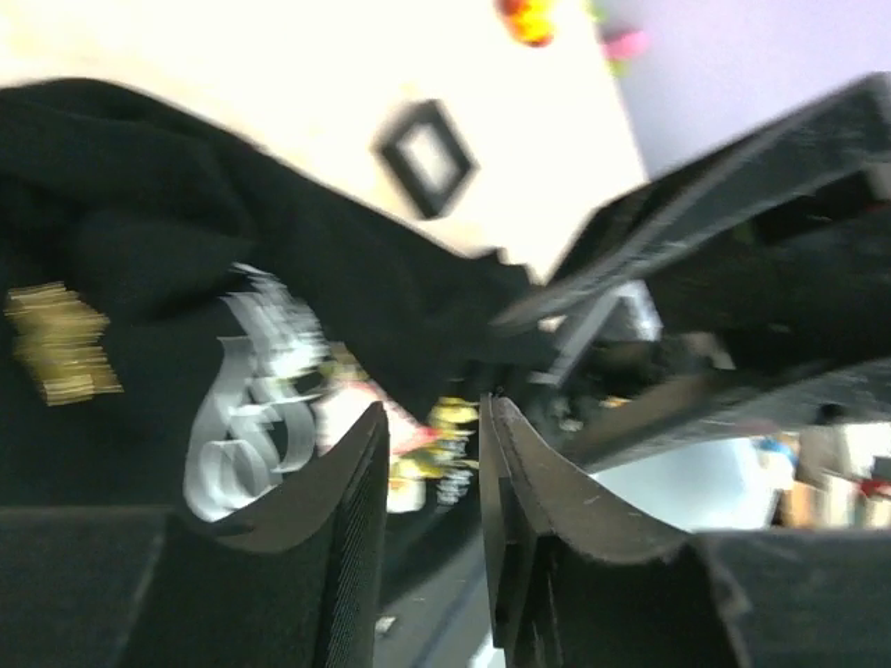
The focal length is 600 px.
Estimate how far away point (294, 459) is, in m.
0.29
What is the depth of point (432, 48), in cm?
50.0
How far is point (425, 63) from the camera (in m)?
0.49
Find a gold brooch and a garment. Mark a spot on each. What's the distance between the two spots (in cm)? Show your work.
Gold brooch: at (60, 326), depth ~ 26.1 cm
Garment: at (85, 191), depth ~ 26.9 cm
Difference across the image ~ 6.1 cm
Depth difference = 26.9 - 26.1 = 0.8 cm
Straight-line distance = sqrt(difference across the image**2 + depth difference**2) = sqrt(6.1**2 + 0.8**2) = 6.2 cm
